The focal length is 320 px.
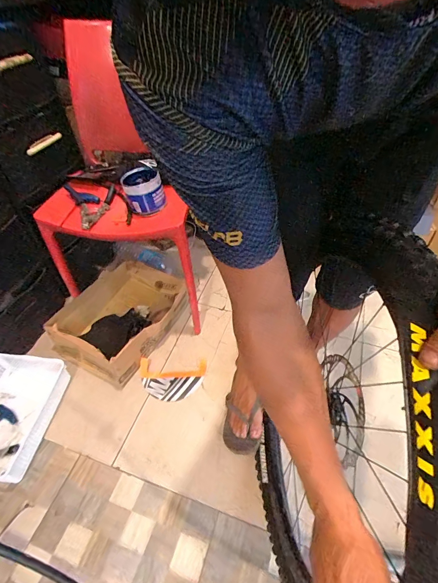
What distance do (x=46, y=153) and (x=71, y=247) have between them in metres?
0.31

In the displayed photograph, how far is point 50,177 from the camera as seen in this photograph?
1077mm

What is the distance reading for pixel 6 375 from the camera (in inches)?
40.47

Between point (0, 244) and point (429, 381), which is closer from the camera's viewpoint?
point (429, 381)

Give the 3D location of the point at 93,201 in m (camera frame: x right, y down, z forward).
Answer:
(-0.357, -0.257, 0.906)

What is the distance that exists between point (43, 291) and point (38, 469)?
1.943 ft

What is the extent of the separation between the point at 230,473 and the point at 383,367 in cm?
56.4

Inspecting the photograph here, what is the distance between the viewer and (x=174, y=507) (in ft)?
2.53

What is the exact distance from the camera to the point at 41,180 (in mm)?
1029

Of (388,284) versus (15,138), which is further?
(15,138)

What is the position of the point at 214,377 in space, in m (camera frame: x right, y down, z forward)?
(-0.014, 0.272, 1.001)

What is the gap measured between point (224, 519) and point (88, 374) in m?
0.58

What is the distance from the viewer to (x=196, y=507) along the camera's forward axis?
0.77 metres

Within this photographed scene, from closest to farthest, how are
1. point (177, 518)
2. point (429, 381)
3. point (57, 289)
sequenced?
point (429, 381) < point (177, 518) < point (57, 289)

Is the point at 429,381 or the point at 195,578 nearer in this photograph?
the point at 429,381

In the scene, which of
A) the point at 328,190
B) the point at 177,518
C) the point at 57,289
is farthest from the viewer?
the point at 57,289

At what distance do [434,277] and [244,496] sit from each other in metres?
0.68

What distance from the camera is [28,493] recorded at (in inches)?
31.59

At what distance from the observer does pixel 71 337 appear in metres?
1.01

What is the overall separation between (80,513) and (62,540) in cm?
5.8

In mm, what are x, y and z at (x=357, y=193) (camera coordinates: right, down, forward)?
(220, -157, 508)

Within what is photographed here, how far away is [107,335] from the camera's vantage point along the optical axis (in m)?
1.07

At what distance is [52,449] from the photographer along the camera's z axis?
34.91 inches
